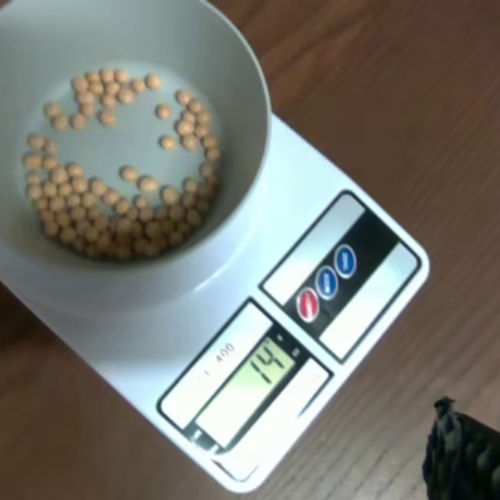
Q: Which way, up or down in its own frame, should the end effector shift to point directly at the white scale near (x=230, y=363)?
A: down
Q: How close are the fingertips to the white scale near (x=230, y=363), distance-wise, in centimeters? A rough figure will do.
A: 13
